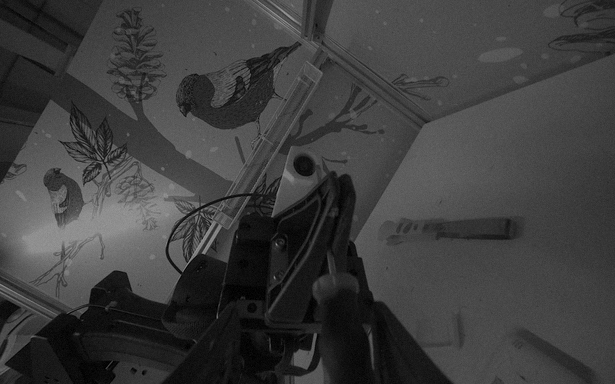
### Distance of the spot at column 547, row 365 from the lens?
16.5 cm.

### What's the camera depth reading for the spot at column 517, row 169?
29.0 cm.

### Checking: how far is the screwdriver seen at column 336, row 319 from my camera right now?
7.8 cm.

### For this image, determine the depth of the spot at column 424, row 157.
52.1 cm.

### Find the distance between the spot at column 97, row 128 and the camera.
62.3 cm.

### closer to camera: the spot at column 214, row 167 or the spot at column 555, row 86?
The spot at column 555, row 86.

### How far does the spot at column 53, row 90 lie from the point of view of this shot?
60.8 cm.

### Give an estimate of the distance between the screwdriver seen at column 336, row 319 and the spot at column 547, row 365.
21.0 cm.

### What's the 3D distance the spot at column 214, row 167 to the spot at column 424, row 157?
58.0 cm.

